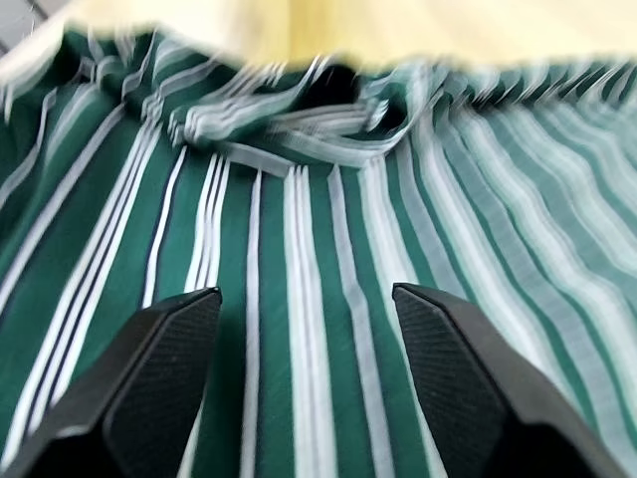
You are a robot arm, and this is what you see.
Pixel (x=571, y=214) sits 14.6cm from the camera.
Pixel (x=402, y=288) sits 8.8cm from the camera.
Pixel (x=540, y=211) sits 14.8cm from the camera.
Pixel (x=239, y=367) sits 9.7cm from the camera.
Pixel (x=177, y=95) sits 14.8cm from the camera.
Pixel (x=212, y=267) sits 11.8cm from the camera.
